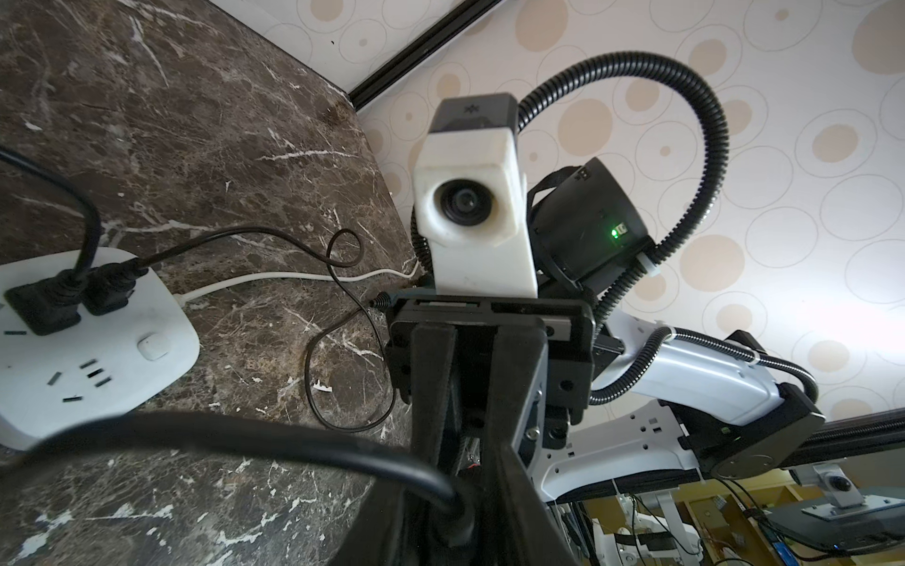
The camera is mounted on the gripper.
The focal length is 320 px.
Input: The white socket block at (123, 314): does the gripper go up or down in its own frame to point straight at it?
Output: down
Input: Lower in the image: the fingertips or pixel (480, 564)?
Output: pixel (480, 564)
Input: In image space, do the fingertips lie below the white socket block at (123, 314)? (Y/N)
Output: Y
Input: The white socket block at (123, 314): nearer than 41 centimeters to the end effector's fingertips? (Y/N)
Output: Y
